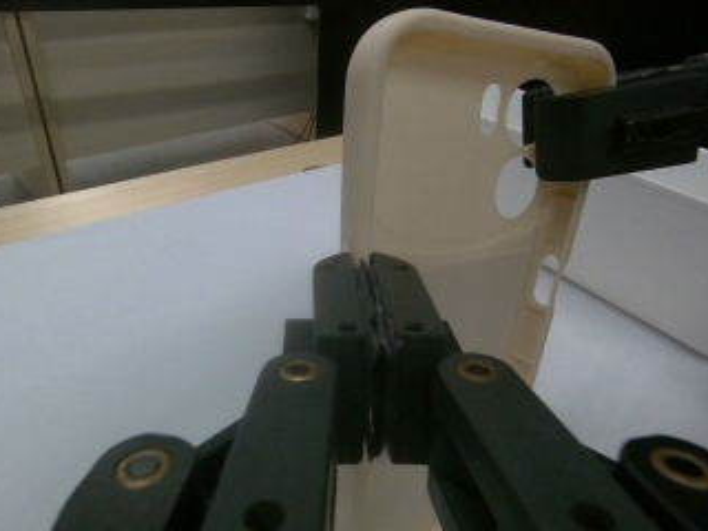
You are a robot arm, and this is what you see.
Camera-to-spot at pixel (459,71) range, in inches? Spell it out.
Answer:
Four inches.
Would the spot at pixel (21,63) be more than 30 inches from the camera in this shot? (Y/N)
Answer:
Y.
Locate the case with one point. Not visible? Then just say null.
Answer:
(421,142)
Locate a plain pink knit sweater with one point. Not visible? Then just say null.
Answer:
null
